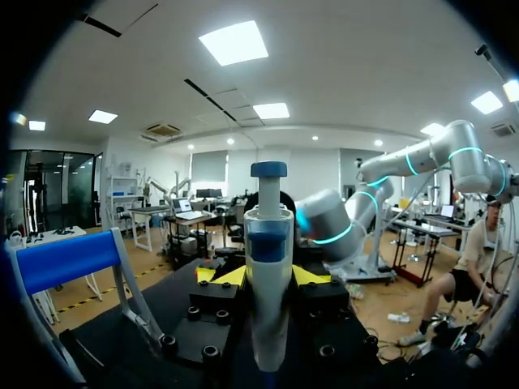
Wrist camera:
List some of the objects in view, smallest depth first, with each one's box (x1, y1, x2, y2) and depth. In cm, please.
- black table: [163, 214, 217, 259], 185.4 cm
- computer monitor: [172, 199, 192, 213], 216.6 cm
- laptop: [172, 199, 205, 220], 219.5 cm
- white table: [129, 206, 170, 252], 317.1 cm
- computer monitor: [209, 189, 222, 198], 571.0 cm
- computer monitor: [196, 189, 211, 199], 575.4 cm

